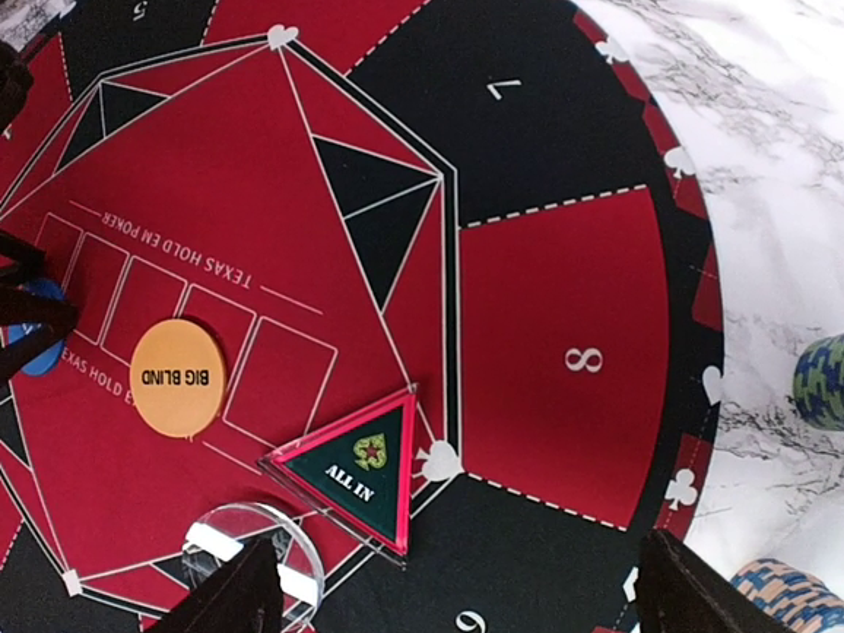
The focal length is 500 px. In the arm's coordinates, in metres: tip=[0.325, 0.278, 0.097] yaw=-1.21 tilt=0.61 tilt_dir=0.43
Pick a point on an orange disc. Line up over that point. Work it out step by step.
Orange disc: at (177, 367)
Going straight down, the gripper lands at: (468, 488)
Error right in the picture ≈ -0.118 m
Error up in the picture ≈ 0.044 m
Picture right, in the arm's axes = (cos(yaw), sin(yaw)) = (cos(-1.21), sin(-1.21)) = (0.353, -0.936)
Picture up, in the arm's axes = (-sin(yaw), cos(yaw)) = (0.936, 0.353)
Move = error right × picture right + error up × picture up = -0.118 × (0.353, -0.936) + 0.044 × (0.936, 0.353) = (0.000, 0.126) m
New position = tip + move = (0.325, 0.278) + (0.000, 0.126) = (0.325, 0.404) m
Distance to move = √(0.000² + 0.126²) = 0.126 m
Already lined up (within 0.02 m)? 0.126 ≥ 0.02, so no
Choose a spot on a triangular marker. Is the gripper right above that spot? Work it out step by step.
Triangular marker: at (352, 465)
Going straight down, the gripper lands at: (468, 488)
Error right in the picture ≈ -0.042 m
Error up in the picture ≈ 0.008 m
Picture right, in the arm's axes = (cos(yaw), sin(yaw)) = (cos(-1.21), sin(-1.21)) = (0.353, -0.936)
Picture up, in the arm's axes = (-sin(yaw), cos(yaw)) = (0.936, 0.353)
Move = error right × picture right + error up × picture up = -0.042 × (0.353, -0.936) + 0.008 × (0.936, 0.353) = (-0.007, 0.042) m
New position = tip + move = (0.325, 0.278) + (-0.007, 0.042) = (0.318, 0.320) m
Distance to move = √((-0.007)² + 0.042²) = 0.043 m
Lined up (within 0.02 m)? 0.043 ≥ 0.02, so no
